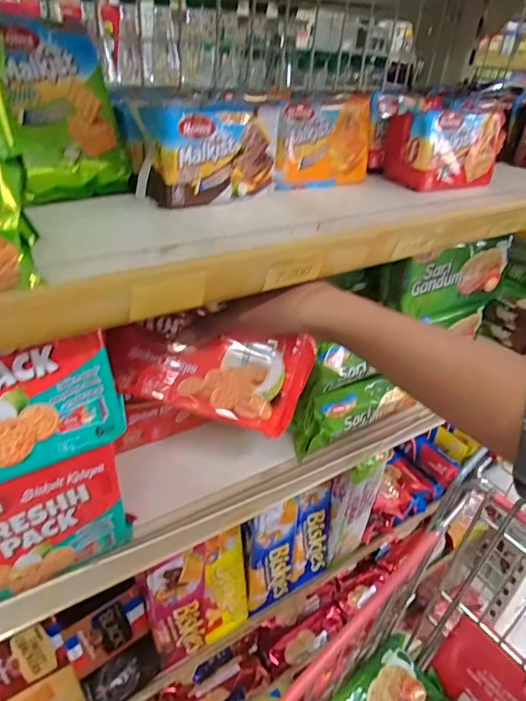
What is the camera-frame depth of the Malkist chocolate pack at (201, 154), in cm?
43.3
